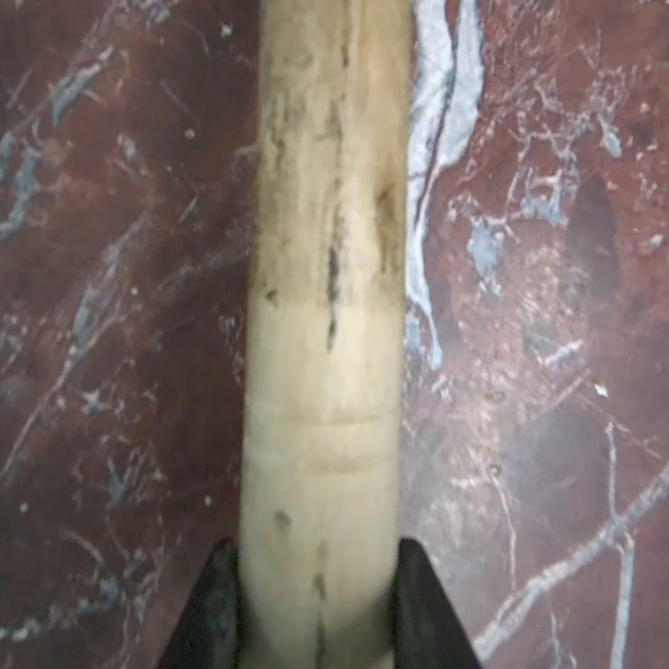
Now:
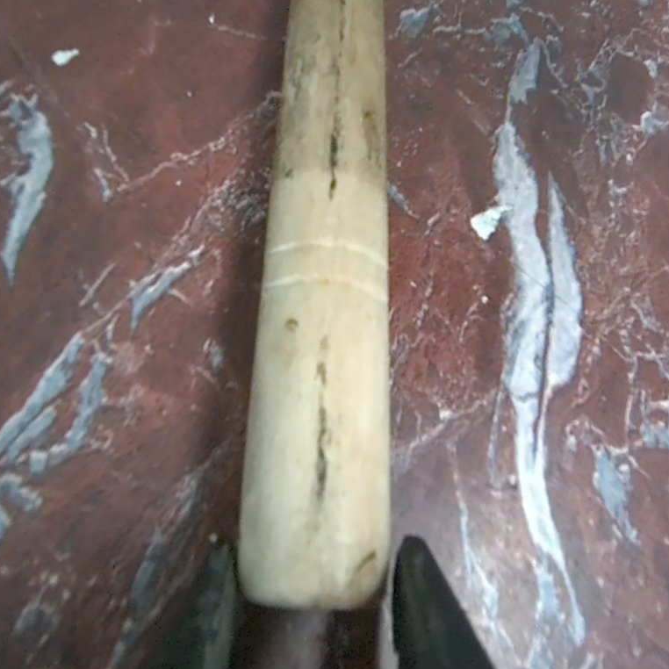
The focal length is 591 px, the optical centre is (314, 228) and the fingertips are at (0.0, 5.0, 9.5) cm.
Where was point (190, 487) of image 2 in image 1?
[113, 254]
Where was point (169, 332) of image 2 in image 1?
[87, 129]
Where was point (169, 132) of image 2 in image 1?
out of view
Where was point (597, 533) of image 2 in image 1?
[464, 288]
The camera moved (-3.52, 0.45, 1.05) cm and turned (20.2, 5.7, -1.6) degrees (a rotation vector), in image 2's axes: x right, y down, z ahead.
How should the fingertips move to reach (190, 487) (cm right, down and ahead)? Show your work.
In image 1: (113, 254)
Lens distortion: small
Corrected for the turn = (113, 254) rotated by (-20.2, -5.7, 1.6) degrees = (20, 474)
Parallax in x = 20 - 190 = -170 px
Pixels from centre = 20 - 314 = -294 px
Depth = (focal length * move right - pixels from centre * move ahead) / parallax = (591 * (-3.52) - (-294) * 1.05) / (-170) = (-2080.32 - (-308.7)) / (-170) = -1771.62 / (-170) = 10.4 cm
Right of the camera ≈ -2.2 cm
Down from the camera ≈ 4.3 cm
Offset = (right, down, depth) - fingertips = (-2.2, 4.3, 10.4) - (0.0, 5.0, 9.5) = (-2.2, -0.7, 0.9) cm
Between the fingers? maybe
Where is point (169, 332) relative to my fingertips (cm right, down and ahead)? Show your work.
In image 1: (87, 129)
Lens distortion: small
Corrected for the turn = (87, 129) rotated by (-20.2, -5.7, 1.6) degrees = (16, 332)
Parallax in x = 16 - 169 = -153 px
Pixels from centre = 16 - 314 = -298 px
Depth = (focal length * move right - pixels from centre * move ahead) / parallax = (591 * (-3.52) - (-298) * 1.05) / (-153) = (-2080.32 - (-312.9)) / (-153) = -1767.42 / (-153) = 11.6 cm
Right of the camera = (x - centre x) * depth / focal length = (169 - 314) * 11.6 / 591 = -2.8 cm
Down from the camera = (y - centre y) * depth / focal length = (332 - 228) * 11.6 / 591 = 2.0 cm
Offset = (right, down, depth) - fingertips = (-2.8, 2.0, 11.6) - (0.0, 5.0, 9.5) = (-2.8, -3.0, 2.1) cm
Between the fingers? no
